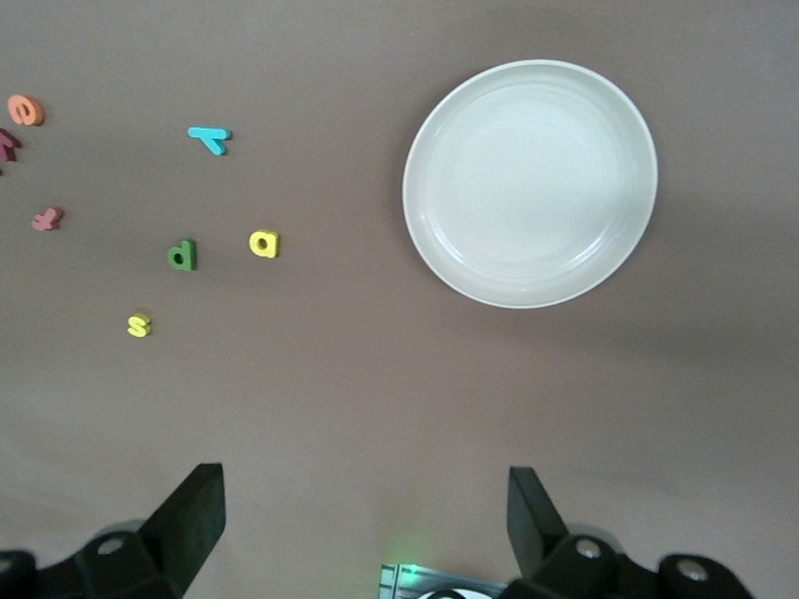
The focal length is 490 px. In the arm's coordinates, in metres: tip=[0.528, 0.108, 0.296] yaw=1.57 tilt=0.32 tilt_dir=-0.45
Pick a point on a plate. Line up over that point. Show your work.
Plate: at (531, 180)
Going straight down, the gripper lands at: (432, 243)
Gap right in the picture ~ 0.081 m
Gap up in the picture ~ 0.054 m
Picture right, in the arm's axes = (cos(yaw), sin(yaw)) = (cos(1.57), sin(1.57)) = (0.001, 1.000)
Picture up, in the arm's axes = (-sin(yaw), cos(yaw)) = (-1.000, 0.001)
Move = gap right * picture right + gap up * picture up = 0.081 * (0.001, 1.000) + 0.054 * (-1.000, 0.001) = (-0.054, 0.081) m
New position = tip + move = (0.528, 0.108) + (-0.054, 0.081) = (0.474, 0.189) m
Length of the move = sqrt((-0.054)**2 + 0.081**2) = 0.097 m
Lined up before moving (within 0.02 m)? 0.097 >= 0.02, so no
